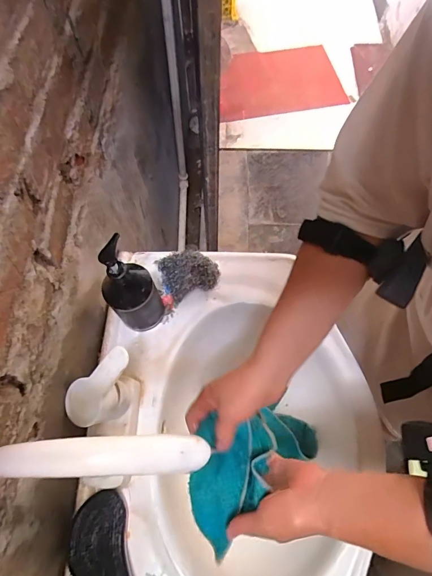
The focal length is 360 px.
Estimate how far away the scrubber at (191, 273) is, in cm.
57.8
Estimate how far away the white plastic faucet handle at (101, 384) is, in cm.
43.3
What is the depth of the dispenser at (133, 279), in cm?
49.0
